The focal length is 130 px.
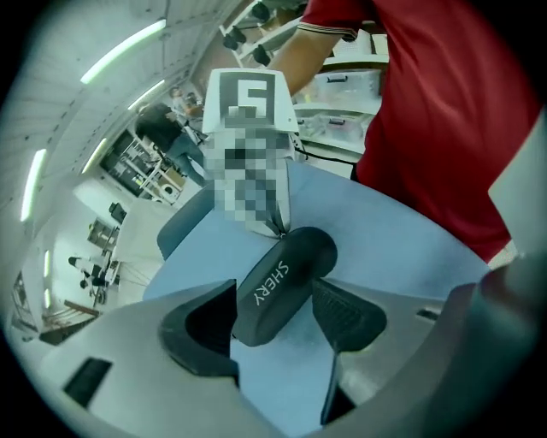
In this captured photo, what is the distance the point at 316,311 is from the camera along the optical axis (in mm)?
82

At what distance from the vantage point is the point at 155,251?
44.3 cm

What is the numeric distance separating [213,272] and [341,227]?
249mm

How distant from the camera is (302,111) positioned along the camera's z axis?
52.55 inches

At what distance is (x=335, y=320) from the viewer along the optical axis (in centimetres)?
5.8

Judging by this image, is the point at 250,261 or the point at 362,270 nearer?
the point at 362,270

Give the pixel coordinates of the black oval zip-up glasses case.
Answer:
(287, 279)

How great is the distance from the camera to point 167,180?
254.0 centimetres

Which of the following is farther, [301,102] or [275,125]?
[301,102]

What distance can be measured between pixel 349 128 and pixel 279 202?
4.930 feet

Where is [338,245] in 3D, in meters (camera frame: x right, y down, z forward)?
(0.095, 0.041, 0.179)

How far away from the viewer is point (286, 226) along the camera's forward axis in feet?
0.554

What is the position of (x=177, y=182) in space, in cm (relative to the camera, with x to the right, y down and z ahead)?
(-243.3, -87.1, 272.0)

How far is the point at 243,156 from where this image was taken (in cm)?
13.2

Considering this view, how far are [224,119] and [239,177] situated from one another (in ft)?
0.210

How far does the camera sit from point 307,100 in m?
1.125

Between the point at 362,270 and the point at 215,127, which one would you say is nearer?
the point at 215,127

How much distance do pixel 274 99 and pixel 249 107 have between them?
0.026 m
